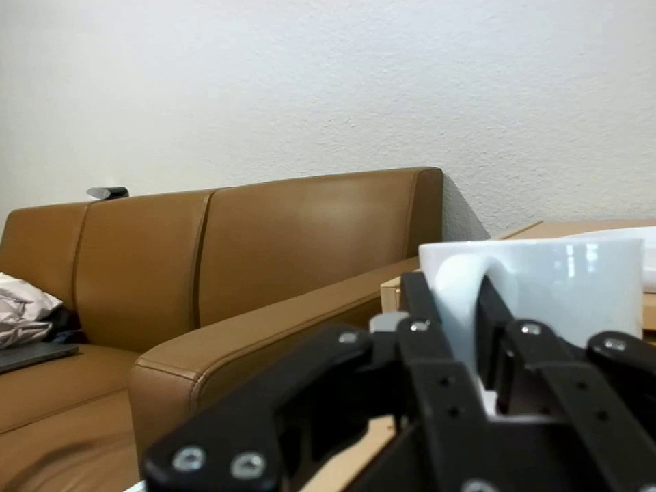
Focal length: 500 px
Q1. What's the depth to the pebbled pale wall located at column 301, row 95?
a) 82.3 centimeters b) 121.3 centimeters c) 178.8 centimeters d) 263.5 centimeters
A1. b) 121.3 centimeters

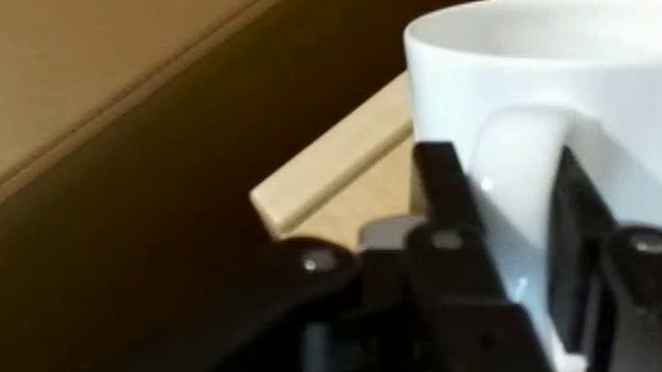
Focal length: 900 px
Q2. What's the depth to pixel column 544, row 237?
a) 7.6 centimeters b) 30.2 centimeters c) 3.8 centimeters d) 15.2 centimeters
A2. d) 15.2 centimeters

